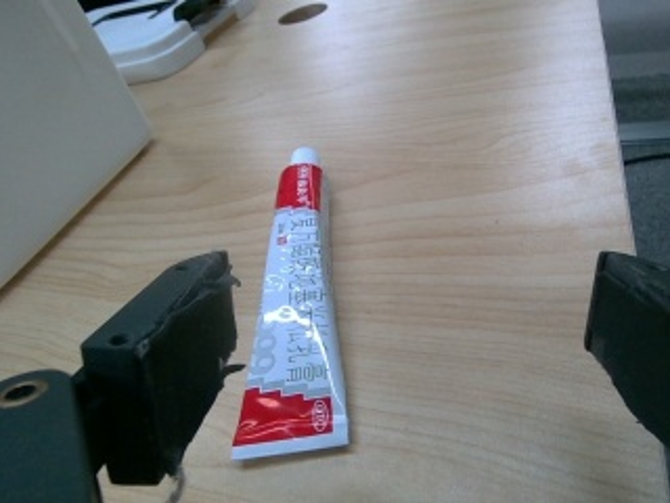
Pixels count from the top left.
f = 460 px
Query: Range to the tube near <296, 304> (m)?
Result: 0.152 metres
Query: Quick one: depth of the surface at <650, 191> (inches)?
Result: 37.4 inches
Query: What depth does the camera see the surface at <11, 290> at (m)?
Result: 0.232 metres
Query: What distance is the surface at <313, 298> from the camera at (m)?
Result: 0.152 metres
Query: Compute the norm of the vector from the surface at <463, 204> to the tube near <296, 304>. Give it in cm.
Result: 8.0 centimetres
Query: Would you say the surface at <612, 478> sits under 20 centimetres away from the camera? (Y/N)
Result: Y
